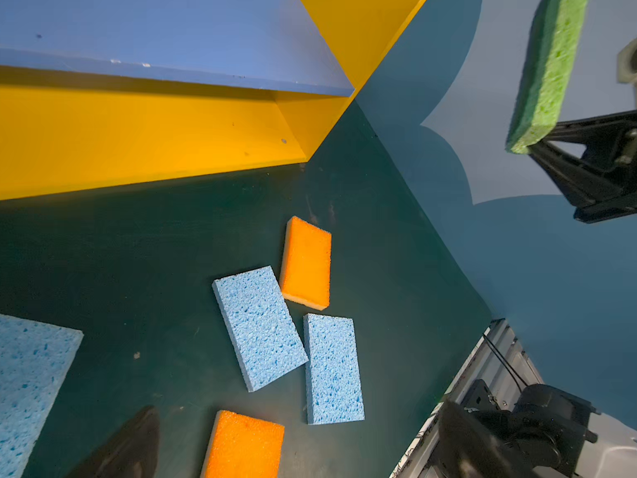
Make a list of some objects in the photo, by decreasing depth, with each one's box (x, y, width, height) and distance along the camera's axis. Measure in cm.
1. orange sponge: [280, 216, 51, 95], 37.1 cm
2. blue sponge: [304, 314, 61, 110], 33.3 cm
3. blue sponge: [213, 266, 95, 126], 31.4 cm
4. orange sponge: [201, 410, 84, 68], 25.7 cm

